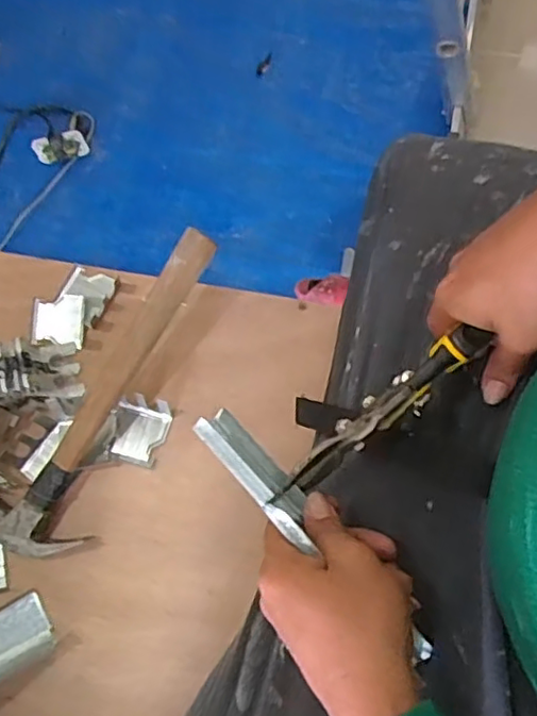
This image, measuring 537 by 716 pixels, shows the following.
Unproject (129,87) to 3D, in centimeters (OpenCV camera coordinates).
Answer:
(-32.6, -63.3, 153.2)

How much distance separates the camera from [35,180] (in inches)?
58.96

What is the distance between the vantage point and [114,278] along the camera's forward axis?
0.646 metres

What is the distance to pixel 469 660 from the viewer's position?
39.1 cm

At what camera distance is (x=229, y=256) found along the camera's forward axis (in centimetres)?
144.4

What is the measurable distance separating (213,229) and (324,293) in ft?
1.175

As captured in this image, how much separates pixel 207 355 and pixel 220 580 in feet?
0.658

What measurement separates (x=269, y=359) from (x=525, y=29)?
4.472ft

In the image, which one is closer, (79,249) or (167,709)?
(167,709)

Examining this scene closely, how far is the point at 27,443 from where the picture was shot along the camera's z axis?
1.946 ft

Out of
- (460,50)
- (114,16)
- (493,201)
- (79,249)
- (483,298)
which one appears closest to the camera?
(483,298)

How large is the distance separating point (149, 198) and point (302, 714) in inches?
48.21

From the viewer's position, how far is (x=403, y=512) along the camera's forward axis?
0.444 metres

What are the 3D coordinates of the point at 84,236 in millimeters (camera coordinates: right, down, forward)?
(-404, -267, 1448)

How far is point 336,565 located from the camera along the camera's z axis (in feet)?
1.165

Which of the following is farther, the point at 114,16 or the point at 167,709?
the point at 114,16

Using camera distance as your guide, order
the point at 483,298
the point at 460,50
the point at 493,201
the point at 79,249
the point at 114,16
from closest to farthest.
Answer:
the point at 483,298
the point at 493,201
the point at 460,50
the point at 79,249
the point at 114,16

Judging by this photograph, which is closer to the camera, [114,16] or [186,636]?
[186,636]

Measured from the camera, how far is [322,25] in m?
1.536

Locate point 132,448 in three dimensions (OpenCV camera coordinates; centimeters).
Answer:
(-12.2, 8.1, 59.5)

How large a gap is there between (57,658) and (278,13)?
147.4cm

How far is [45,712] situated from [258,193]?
1110 mm

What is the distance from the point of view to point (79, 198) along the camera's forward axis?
149.0 cm
